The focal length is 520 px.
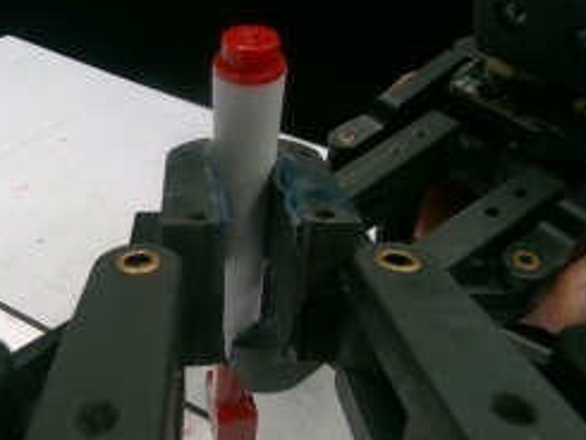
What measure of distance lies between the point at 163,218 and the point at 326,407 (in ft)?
0.64

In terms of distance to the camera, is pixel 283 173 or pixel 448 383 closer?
pixel 448 383

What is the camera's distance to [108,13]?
2.654 ft

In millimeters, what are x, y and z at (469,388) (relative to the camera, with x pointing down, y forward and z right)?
(17, 57, 18)

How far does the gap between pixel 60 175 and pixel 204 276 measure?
29.5 cm

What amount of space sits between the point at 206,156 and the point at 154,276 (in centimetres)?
3.9

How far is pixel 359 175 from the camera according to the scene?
16.2 cm

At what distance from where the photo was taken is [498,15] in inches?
6.33

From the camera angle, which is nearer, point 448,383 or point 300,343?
point 448,383

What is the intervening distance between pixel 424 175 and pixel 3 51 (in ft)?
1.53

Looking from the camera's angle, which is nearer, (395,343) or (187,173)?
(395,343)

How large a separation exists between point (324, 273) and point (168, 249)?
26 millimetres

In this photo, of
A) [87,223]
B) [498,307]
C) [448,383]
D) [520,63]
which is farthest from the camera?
[87,223]

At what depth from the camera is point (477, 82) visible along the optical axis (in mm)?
175

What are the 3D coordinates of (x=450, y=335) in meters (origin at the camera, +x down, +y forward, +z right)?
(0.014, 0.064, 0.018)

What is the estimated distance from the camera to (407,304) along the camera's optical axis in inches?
2.73

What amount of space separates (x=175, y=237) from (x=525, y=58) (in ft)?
0.43

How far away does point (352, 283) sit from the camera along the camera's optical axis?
8.0 cm

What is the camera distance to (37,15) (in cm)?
86.0

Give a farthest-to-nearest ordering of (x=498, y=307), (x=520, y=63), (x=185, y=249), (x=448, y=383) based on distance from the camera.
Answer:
1. (x=520, y=63)
2. (x=498, y=307)
3. (x=185, y=249)
4. (x=448, y=383)

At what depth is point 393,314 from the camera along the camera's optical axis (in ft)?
0.22

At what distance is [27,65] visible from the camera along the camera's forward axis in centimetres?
46.1

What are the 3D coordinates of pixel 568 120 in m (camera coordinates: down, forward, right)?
(-0.028, 0.157, 0.075)
